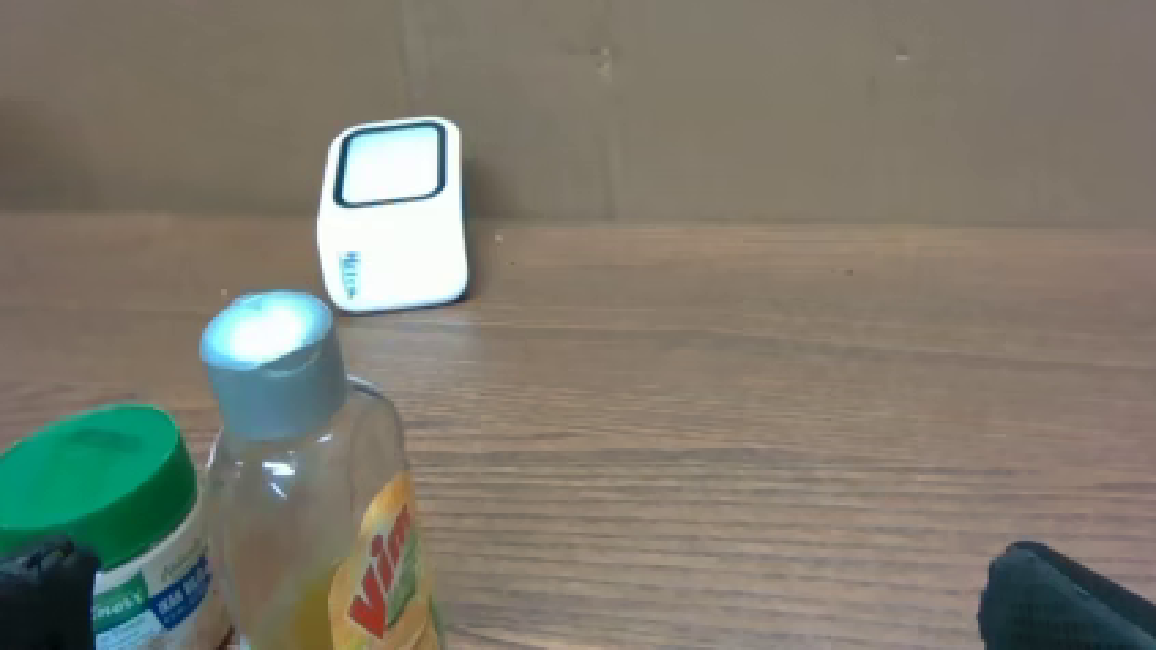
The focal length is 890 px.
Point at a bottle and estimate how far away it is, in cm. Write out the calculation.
Position in the image: (329, 566)
Edges: (210, 558), (417, 509)
Size in pixels = √((417 − 210)² + (558 − 509)²) = 213 px
True size ≈ 5.3 cm
Distance from the camera = focal length × true size ÷ size in pixels = 890 × 5.3 ÷ 213 = 22.1 cm
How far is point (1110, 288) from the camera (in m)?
0.496
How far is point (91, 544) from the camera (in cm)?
27.8
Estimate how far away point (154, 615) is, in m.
0.297
